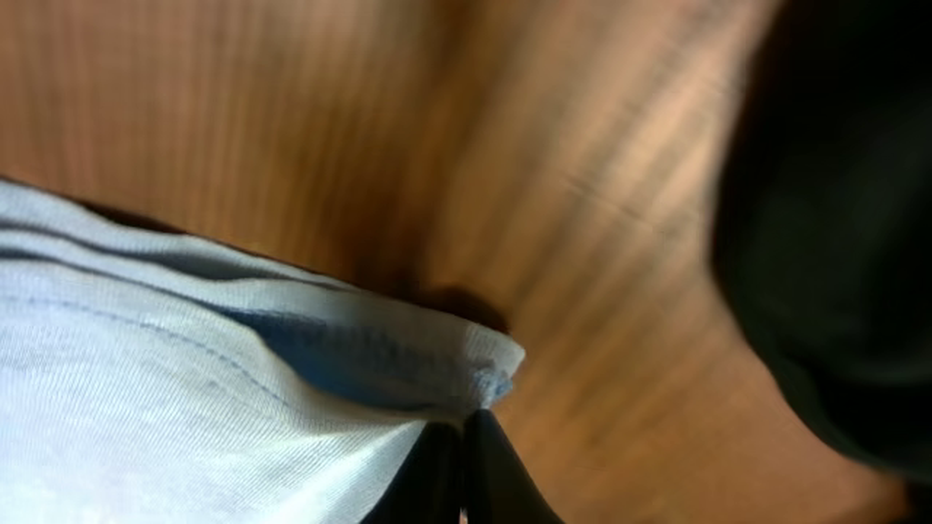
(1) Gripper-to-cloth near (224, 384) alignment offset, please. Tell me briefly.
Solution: Shift it 54 mm left and 1 mm up.
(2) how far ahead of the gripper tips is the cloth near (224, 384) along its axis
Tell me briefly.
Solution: Around 13 mm to go.
